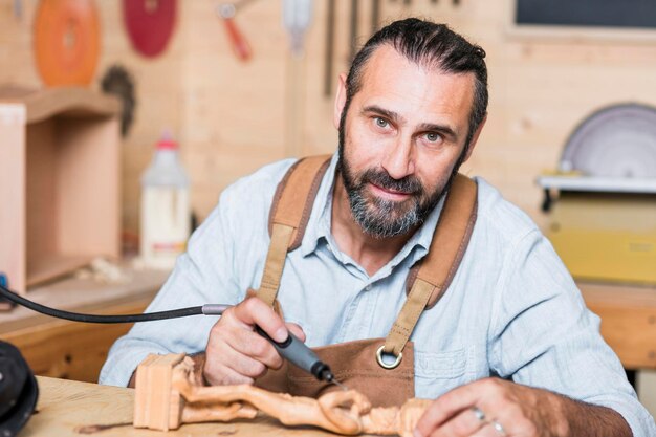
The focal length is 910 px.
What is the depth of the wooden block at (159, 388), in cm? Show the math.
Edges: (161, 355), (153, 429)
True span across the line of sight ≈ 8.4 cm
Span in pixels = √((161 - 153)² + (429 - 355)²) = 74 px
Distance from the camera = focal length × true span / span in pixels = 910 × 8.4 / 74 = 103.3 cm
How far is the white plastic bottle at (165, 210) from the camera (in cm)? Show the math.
Edges: (165, 134), (165, 269)
True span across the line of sight ≈ 36.7 cm
Span in pixels = 269 - 134 = 135 px
Distance from the camera = focal length × true span / span in pixels = 910 × 36.7 / 135 = 247.4 cm
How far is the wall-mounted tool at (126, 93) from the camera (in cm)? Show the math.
Edges: (116, 64), (124, 137)
True span across the line of sight ≈ 23.3 cm
Span in pixels = √((124 - 116)² + (137 - 64)²) = 73 px
Distance from the camera = focal length × true span / span in pixels = 910 × 23.3 / 73 = 290.5 cm
